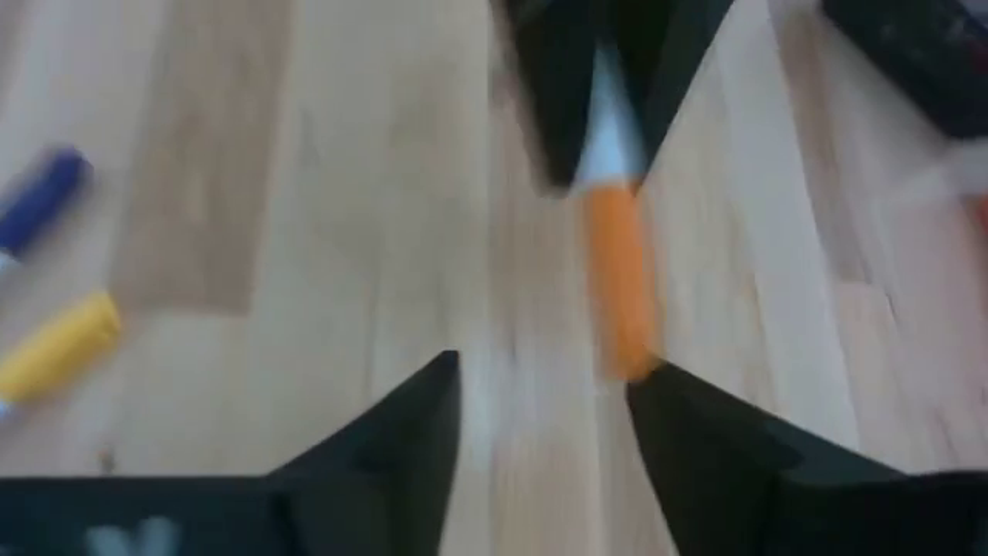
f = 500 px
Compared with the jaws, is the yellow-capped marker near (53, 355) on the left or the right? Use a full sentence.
Measured against the claw, the yellow-capped marker near (53, 355) lies left.
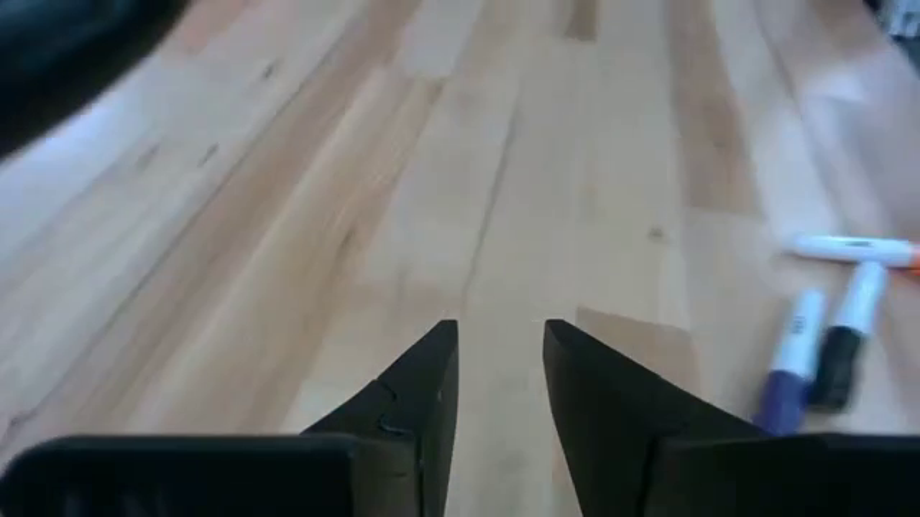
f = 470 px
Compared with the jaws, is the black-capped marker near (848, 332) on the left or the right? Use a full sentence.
Measured against the claw, the black-capped marker near (848, 332) lies right.
